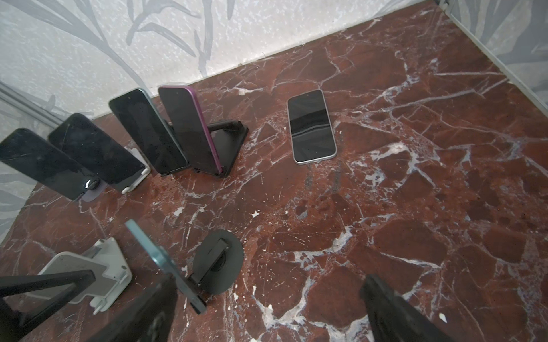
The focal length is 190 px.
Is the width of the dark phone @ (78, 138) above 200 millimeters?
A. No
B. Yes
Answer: A
